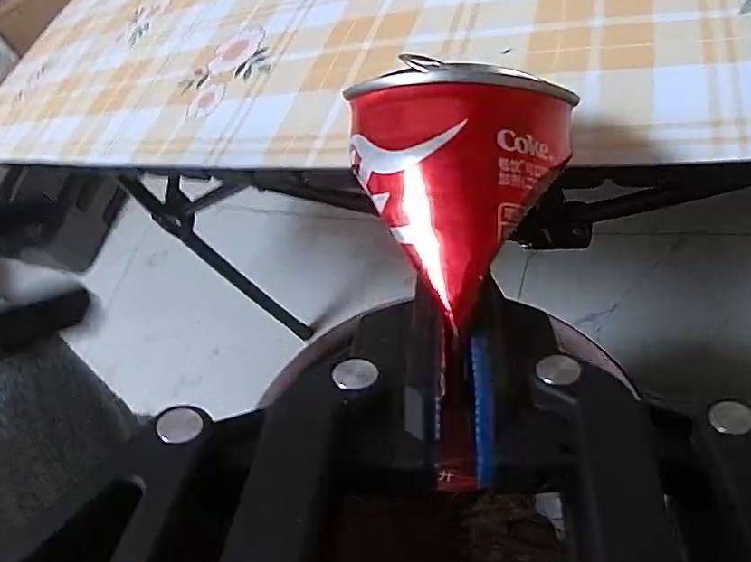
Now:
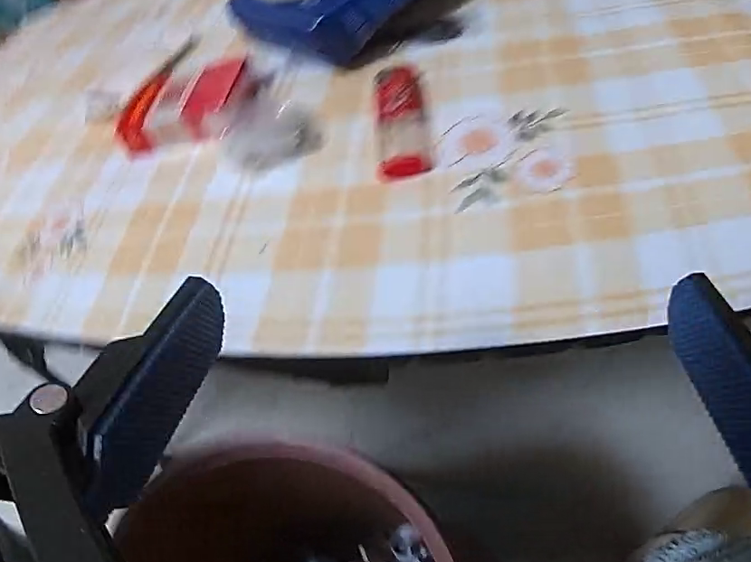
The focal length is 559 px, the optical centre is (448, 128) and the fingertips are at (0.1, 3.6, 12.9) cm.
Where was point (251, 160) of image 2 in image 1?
out of view
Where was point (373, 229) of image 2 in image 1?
[644, 29]
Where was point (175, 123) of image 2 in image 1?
out of view
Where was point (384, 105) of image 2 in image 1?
out of view
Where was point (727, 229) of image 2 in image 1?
out of view
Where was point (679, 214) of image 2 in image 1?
out of view
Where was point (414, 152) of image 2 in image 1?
out of view
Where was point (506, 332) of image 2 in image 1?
out of view
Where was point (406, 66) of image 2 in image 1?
out of view
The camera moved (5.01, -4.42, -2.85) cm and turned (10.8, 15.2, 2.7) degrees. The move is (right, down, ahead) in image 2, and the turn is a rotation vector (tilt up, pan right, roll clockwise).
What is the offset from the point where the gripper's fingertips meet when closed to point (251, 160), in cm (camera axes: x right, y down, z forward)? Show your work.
Match in image 1: out of view, so can't triangulate
Depth ≈ 29.9 cm
Right of the camera ≈ -11.0 cm
Down from the camera ≈ 1.8 cm
Offset = (right, down, depth) − fingertips = (-11.0, 1.8, 29.9) − (0.1, 3.6, 12.9) = (-11.1, -1.8, 17.0) cm
If I closed now, would that point be between the fingertips? no
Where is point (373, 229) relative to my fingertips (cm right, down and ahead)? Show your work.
Match in image 1: (644, 29)
Lens distortion: too large to triangulate
Depth ≈ 24.2 cm
Right of the camera = (x − centre x) × depth ÷ focal length = (373 − 448) × 24.2 ÷ 559 = -3.2 cm
Down from the camera = (y − centre y) × depth ÷ focal length = (229 − 128) × 24.2 ÷ 559 = 4.4 cm
Offset = (right, down, depth) − fingertips = (-3.2, 4.4, 24.2) − (0.1, 3.6, 12.9) = (-3.3, 0.8, 11.3) cm
If I closed now, would that point be between the fingertips? no
